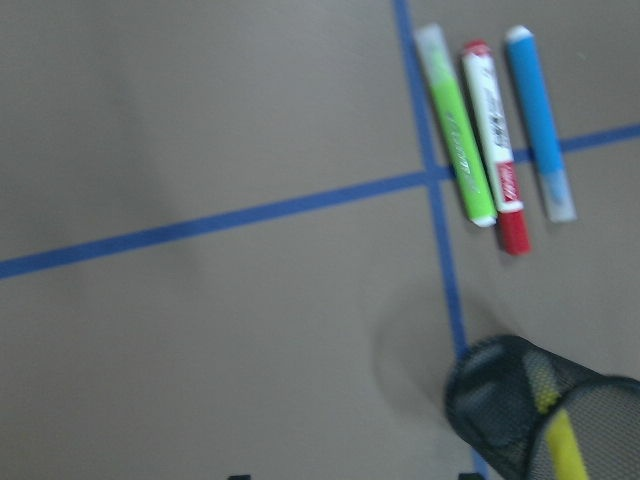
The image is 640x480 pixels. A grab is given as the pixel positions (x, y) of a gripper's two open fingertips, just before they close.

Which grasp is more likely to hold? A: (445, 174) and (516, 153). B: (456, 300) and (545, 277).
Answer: A

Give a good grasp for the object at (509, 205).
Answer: [[428, 150], [521, 130]]

